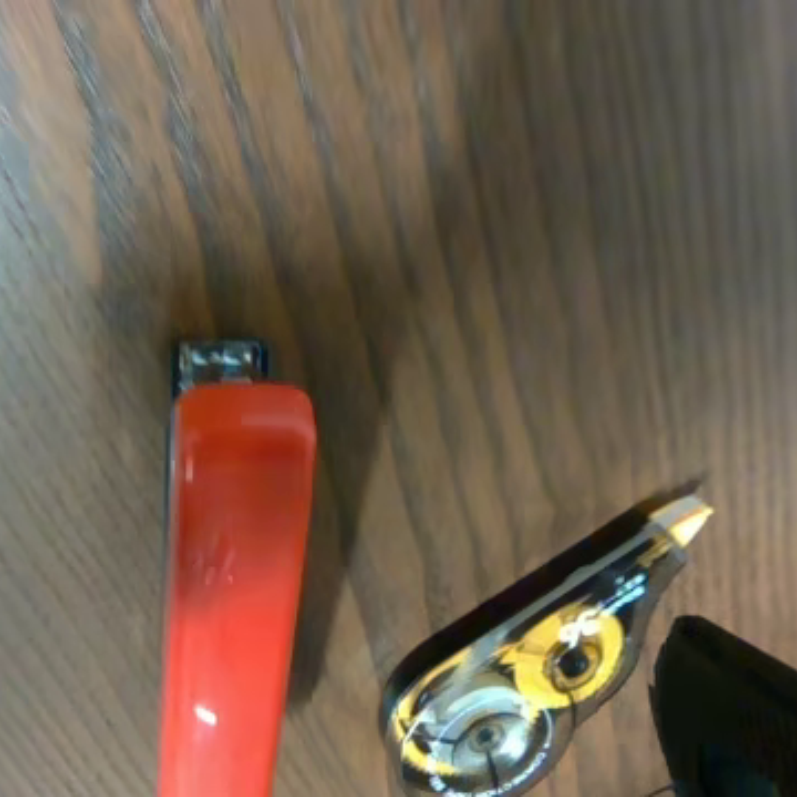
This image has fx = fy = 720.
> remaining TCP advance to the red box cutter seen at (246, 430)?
around 1.7 cm
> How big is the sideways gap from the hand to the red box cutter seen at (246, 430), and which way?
left by 0.9 cm
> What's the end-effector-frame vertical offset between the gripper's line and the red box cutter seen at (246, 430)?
up by 2.5 cm
